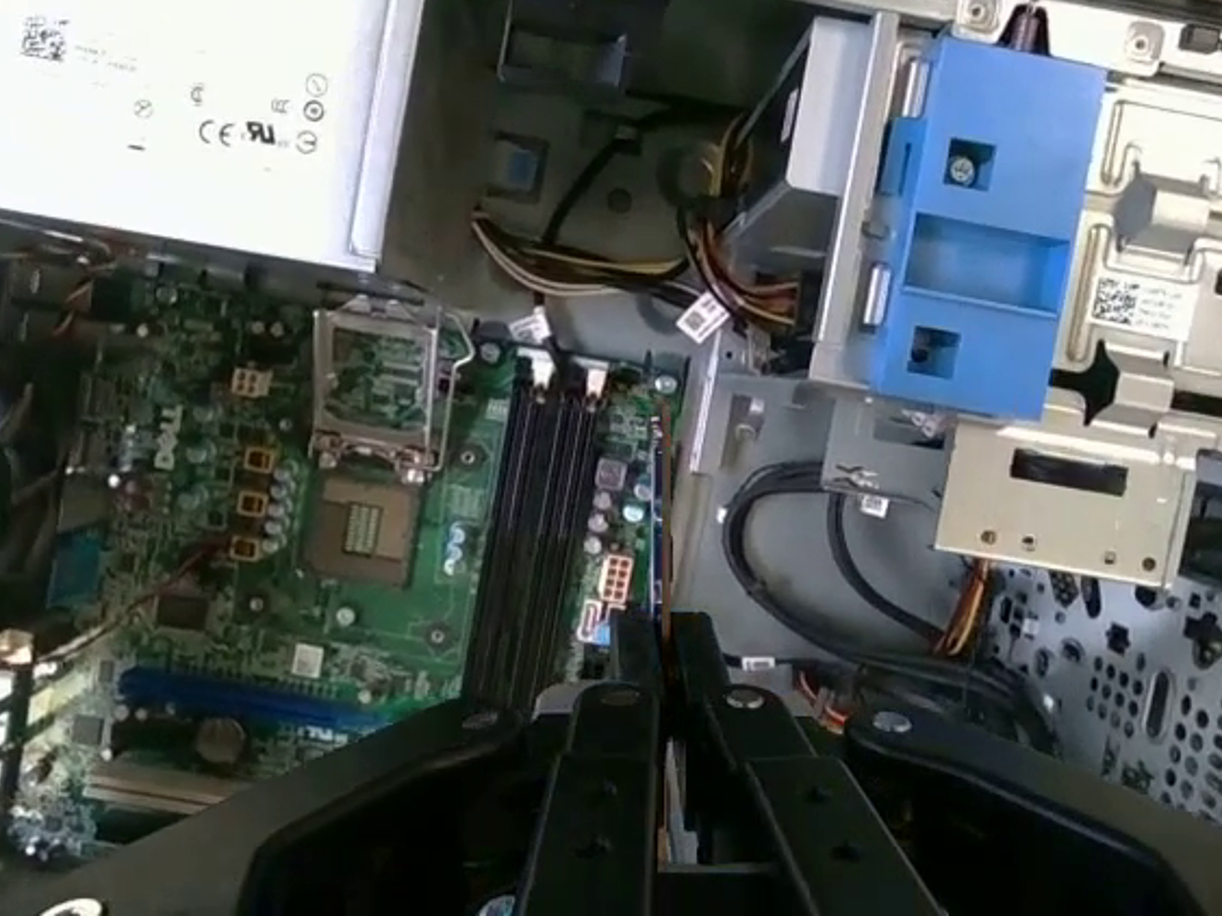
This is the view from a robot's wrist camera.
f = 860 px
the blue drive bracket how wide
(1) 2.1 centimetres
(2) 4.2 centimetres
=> 2
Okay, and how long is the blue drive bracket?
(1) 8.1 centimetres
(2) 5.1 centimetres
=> 1
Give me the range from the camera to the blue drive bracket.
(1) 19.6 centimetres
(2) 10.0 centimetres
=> 1
